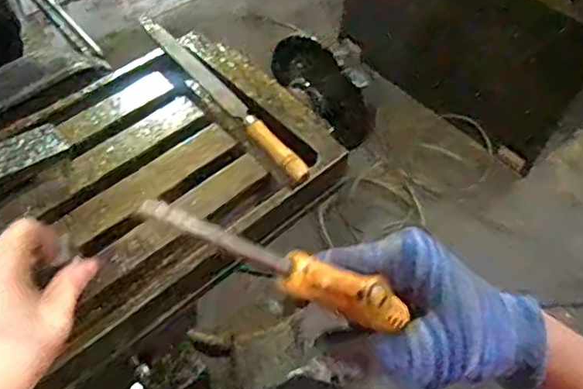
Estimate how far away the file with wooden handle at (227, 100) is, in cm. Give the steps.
Endpoints: (139, 20), (303, 181)
Real span ≈ 23.5 cm
Apparent span = sqrt((303 - 139)^2 + (181 - 20)^2) = 230 px
Focal length ≈ 590 px
Distance = focal length * real span / apparent span = 590 * 23.5 / 230 = 60.3 cm
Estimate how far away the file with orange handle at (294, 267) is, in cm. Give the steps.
Endpoints: (140, 205), (411, 318)
Real span ≈ 12.5 cm
Apparent span = sqrt((411 - 140)^2 + (318 - 205)^2) = 294 px
Distance = focal length * real span / apparent span = 590 * 12.5 / 294 = 25.1 cm
